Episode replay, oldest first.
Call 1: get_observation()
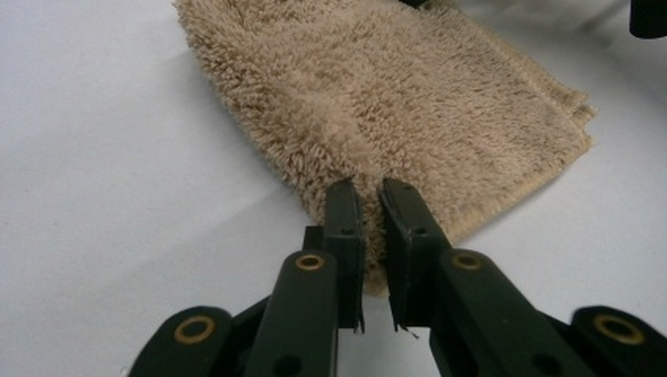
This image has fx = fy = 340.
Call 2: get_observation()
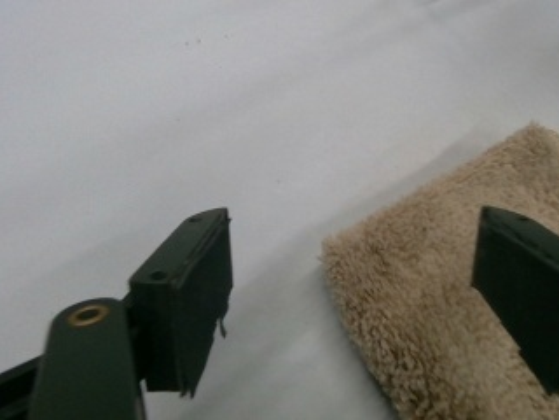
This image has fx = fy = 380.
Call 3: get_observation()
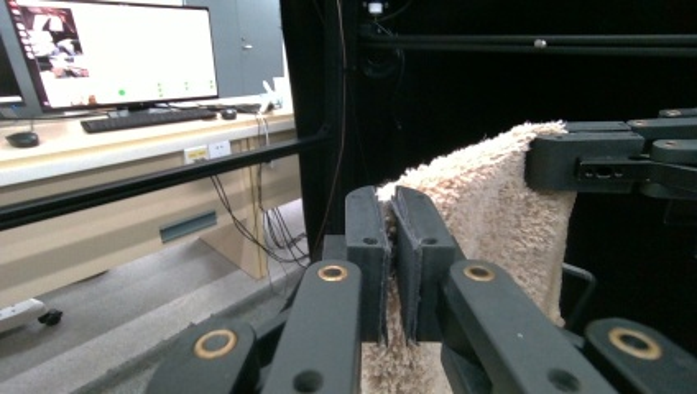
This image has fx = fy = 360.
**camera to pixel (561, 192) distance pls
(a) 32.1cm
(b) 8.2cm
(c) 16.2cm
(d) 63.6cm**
(c) 16.2cm

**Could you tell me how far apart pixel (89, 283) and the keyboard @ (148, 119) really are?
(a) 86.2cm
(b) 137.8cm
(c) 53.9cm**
(a) 86.2cm

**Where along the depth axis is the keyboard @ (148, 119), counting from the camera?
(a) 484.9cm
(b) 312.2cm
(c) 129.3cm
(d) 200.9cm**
(c) 129.3cm

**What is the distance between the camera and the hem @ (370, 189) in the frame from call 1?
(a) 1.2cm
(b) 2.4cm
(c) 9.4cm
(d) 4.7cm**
(c) 9.4cm

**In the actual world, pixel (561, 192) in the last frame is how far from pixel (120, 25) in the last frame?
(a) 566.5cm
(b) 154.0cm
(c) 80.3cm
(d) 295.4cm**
(b) 154.0cm

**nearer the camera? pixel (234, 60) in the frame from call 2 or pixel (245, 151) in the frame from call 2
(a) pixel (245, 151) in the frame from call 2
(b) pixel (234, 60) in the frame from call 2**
(a) pixel (245, 151) in the frame from call 2

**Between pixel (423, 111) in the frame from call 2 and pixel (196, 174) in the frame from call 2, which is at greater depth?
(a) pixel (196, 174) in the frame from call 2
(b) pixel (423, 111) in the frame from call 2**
(b) pixel (423, 111) in the frame from call 2

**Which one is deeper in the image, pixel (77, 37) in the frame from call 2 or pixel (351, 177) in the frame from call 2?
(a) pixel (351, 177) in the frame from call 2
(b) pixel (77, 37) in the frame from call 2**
(b) pixel (77, 37) in the frame from call 2

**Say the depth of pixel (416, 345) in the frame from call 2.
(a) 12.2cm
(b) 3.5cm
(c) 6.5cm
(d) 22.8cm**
(a) 12.2cm

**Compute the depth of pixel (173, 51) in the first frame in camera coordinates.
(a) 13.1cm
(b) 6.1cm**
(a) 13.1cm

